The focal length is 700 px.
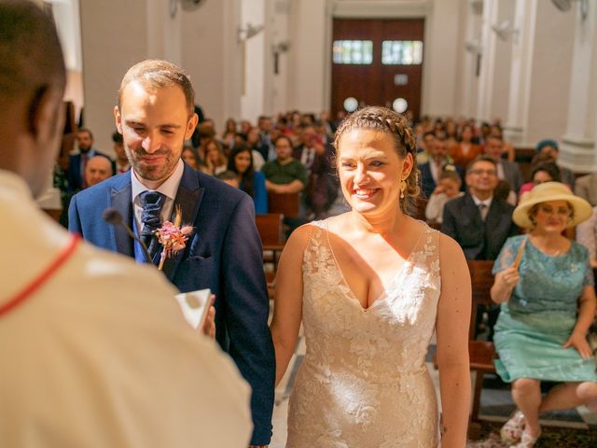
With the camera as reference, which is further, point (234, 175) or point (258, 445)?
point (234, 175)

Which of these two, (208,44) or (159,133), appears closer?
(159,133)

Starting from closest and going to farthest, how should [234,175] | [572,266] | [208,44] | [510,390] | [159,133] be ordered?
[159,133] → [572,266] → [510,390] → [234,175] → [208,44]

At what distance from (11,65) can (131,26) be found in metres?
7.22

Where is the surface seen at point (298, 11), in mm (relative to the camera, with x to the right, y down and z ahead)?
(-18, -8016, 26344)

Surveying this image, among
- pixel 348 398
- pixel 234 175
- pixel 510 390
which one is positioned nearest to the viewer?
pixel 348 398

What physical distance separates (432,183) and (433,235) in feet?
18.7

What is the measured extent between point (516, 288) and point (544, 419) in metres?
0.89

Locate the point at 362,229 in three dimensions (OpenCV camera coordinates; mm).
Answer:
(208, 17, 2273)

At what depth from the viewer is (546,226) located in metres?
4.04

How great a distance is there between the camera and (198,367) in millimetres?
830

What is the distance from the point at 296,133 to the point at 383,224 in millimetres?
11112

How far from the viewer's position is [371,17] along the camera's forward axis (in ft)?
89.8

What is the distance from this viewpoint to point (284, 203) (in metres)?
7.48

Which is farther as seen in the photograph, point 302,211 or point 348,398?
point 302,211

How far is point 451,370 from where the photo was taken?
214 centimetres

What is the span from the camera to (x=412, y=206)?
7.94ft

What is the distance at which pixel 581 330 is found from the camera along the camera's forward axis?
3.94m

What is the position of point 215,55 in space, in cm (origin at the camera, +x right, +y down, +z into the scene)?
(-144, -291, 1205)

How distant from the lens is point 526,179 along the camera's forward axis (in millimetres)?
10070

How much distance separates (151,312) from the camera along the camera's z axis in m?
0.78

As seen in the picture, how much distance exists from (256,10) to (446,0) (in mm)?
10197

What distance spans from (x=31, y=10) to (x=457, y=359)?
163cm
